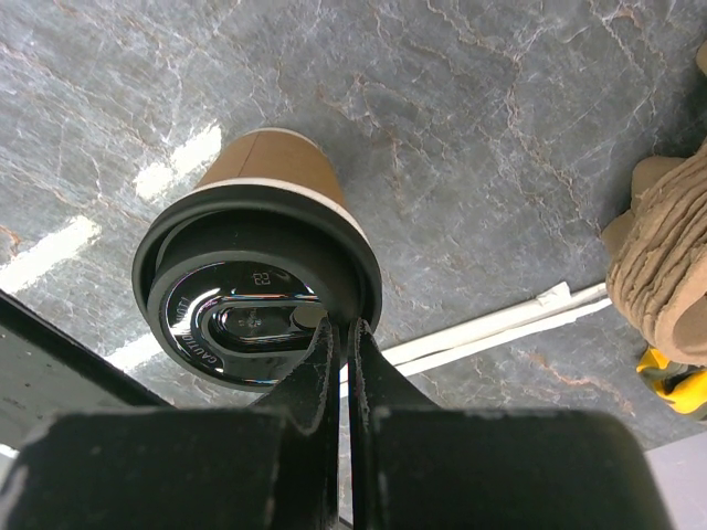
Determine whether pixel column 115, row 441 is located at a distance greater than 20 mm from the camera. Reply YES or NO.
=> YES
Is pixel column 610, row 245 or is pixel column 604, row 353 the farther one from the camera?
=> The farther one is pixel column 604, row 353.
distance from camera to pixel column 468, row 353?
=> I'd say 340 mm.
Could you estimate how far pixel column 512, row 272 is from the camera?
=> Roughly 298 mm from the viewpoint.
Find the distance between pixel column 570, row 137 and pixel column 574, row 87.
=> 28 mm or so.
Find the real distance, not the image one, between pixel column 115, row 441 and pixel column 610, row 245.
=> 305 mm
